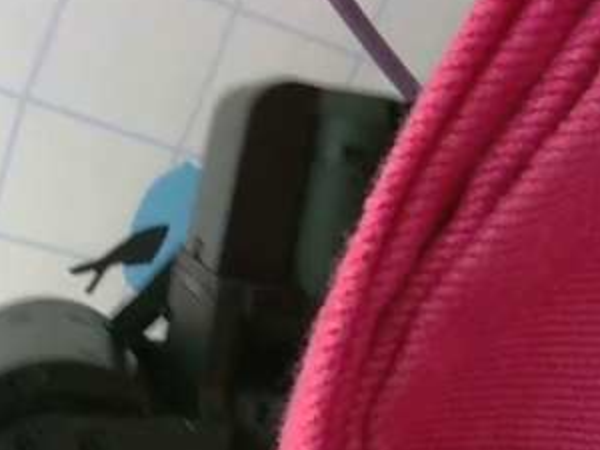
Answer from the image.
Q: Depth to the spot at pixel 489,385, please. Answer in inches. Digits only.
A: 4.0
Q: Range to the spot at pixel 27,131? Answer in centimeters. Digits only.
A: 42.4
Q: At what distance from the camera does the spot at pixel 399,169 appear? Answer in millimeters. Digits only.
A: 87
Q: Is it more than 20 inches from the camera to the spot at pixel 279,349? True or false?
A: False.
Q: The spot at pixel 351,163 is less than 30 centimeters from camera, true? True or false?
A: True.
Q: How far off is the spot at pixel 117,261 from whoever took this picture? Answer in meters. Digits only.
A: 0.455
